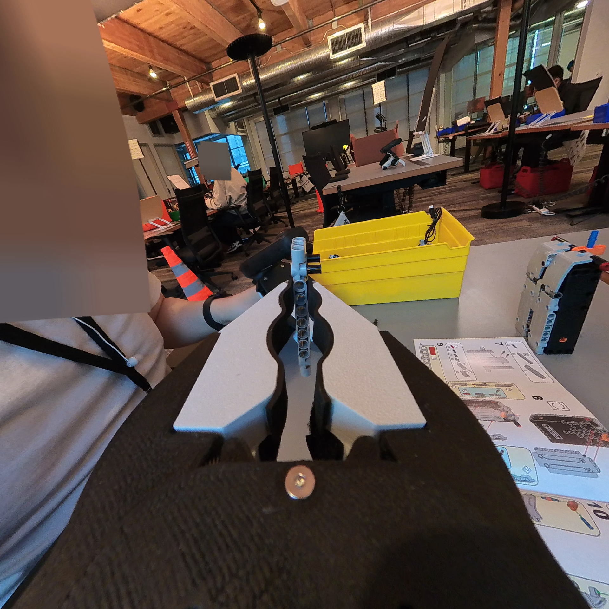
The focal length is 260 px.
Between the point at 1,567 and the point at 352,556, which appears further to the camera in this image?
the point at 1,567

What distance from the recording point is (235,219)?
345.8 cm

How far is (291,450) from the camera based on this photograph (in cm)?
26.1

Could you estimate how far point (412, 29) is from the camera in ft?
15.682

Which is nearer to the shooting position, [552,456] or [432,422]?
[432,422]

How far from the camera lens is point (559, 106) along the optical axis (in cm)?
232.4

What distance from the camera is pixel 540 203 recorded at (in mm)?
2579

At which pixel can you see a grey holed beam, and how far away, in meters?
(302,326), 0.149 meters

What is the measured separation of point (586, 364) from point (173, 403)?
0.390 meters

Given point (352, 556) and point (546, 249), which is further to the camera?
point (546, 249)

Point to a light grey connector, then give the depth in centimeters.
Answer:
(298, 257), 13.2 centimeters

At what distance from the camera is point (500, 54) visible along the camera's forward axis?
15.807ft

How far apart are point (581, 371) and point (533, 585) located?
33.7cm

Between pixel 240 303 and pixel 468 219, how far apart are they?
10.649 ft

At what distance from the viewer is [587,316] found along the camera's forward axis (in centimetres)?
32.3

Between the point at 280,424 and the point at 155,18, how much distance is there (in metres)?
6.420

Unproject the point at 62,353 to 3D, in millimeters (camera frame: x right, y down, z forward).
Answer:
(-242, 49, 256)

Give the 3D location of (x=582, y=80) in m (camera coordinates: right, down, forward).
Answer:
(5.154, -4.165, 4.742)

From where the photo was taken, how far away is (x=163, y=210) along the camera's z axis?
9.355 ft
